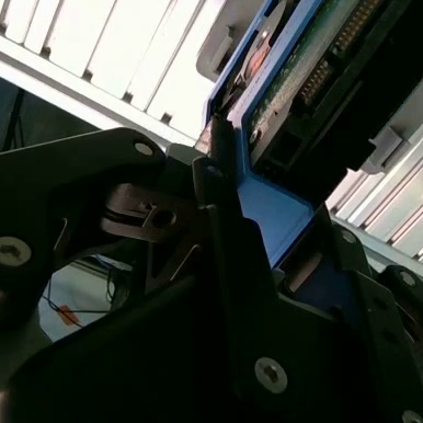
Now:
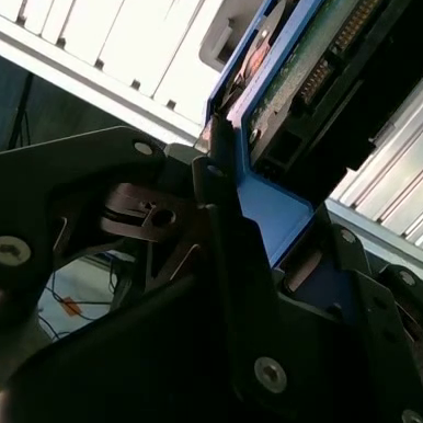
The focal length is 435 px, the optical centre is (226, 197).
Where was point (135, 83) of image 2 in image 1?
[127, 96]
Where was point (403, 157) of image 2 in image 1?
[418, 174]
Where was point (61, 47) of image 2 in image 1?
[46, 57]
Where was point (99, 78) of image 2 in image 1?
[87, 90]
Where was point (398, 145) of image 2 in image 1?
[412, 161]
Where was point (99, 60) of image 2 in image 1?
[87, 71]
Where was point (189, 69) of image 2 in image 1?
[185, 80]
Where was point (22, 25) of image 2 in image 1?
[3, 34]
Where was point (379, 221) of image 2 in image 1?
[390, 242]
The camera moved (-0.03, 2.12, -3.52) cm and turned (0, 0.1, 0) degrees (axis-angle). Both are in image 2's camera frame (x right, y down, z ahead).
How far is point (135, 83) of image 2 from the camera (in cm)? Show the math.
Same point in image 1: (127, 96)
Lens distortion: small
With the camera's turn undone = (127, 96) rotated by (0, -0.1, 0) degrees = (126, 96)
Disparity in y = 96 - 83 = 13 px
Pixels from centre = 96 - 197 = -101 px
Depth = (focal length * move down - pixels from centre * move ahead) / disparity = (435 * 2.12 - (-101) * (-3.52)) / 13 = (922.2 - 355.52) / 13 = 566.68 / 13 = 43.6 cm
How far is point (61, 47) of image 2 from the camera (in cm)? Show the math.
Same point in image 1: (46, 57)
Lens distortion: small
With the camera's turn undone = (46, 57) rotated by (0, -0.1, 0) degrees = (45, 57)
Disparity in x = 45 - 61 = -16 px
Pixels from centre = 45 - 226 = -181 px
Depth = (focal length * move right - pixels from centre * move ahead) / disparity = (435 * (-0.03) - (-181) * (-3.52)) / (-16) = (-13.05 - 637.12) / (-16) = -650.17 / (-16) = 40.6 cm
